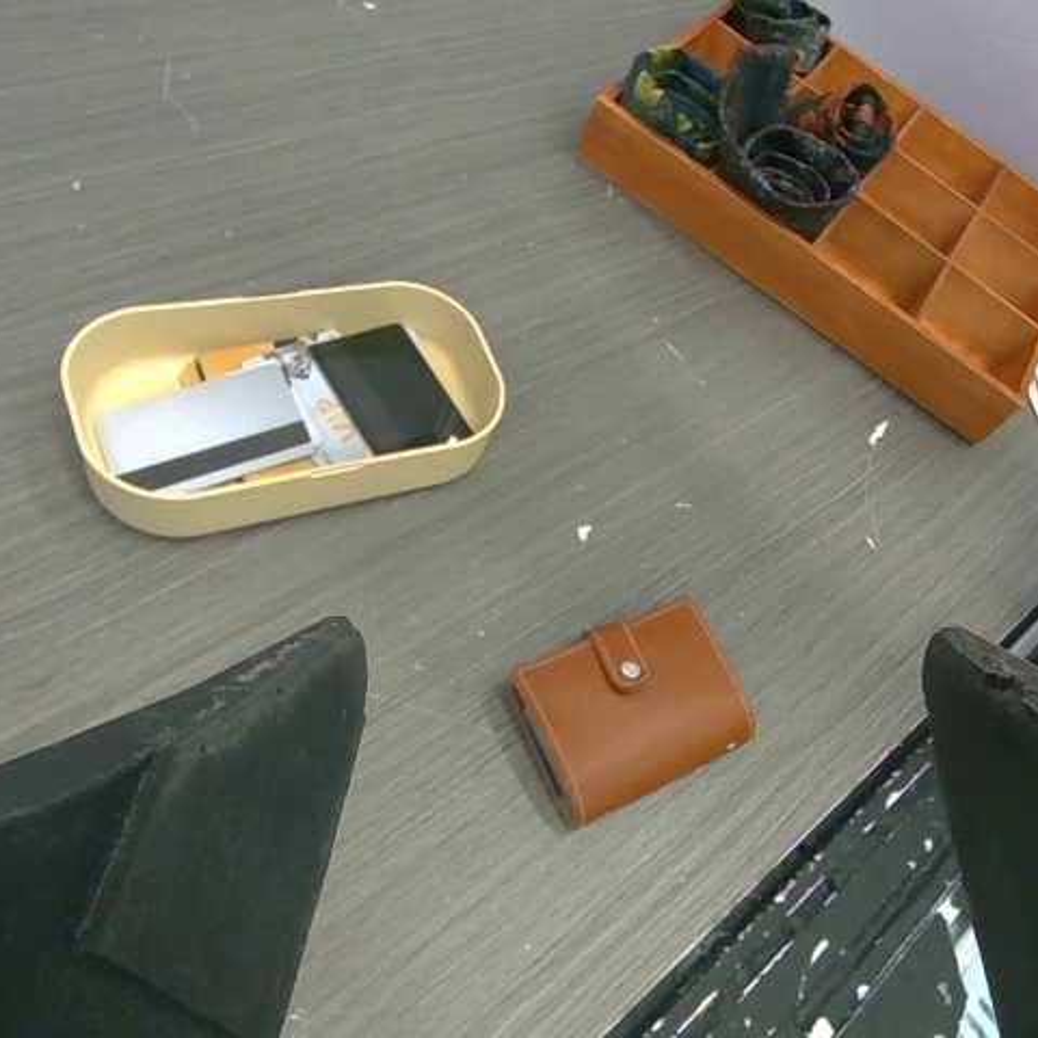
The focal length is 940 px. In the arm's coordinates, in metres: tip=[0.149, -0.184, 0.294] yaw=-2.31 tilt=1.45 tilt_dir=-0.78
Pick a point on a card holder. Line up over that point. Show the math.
Card holder: at (634, 708)
Going straight down, the gripper lands at: (387, 926)
Error right in the image ≈ 0.093 m
Error up in the image ≈ 0.096 m
Image right, in the arm's axes = (cos(yaw), sin(yaw)) = (cos(-2.31), sin(-2.31)) = (-0.674, -0.739)
Image up, in the arm's axes = (-sin(yaw), cos(yaw)) = (0.739, -0.674)
Move = error right × image right + error up × image up = 0.093 × (-0.674, -0.739) + 0.096 × (0.739, -0.674) = (0.008, -0.133) m
Target = tip + move = (0.149, -0.184) + (0.008, -0.133) = (0.157, -0.317) m
Length of the move = √(0.008² + (-0.133)²) = 0.133 m
Lined up already (within 0.02 m)? 0.133 ≥ 0.02, so no
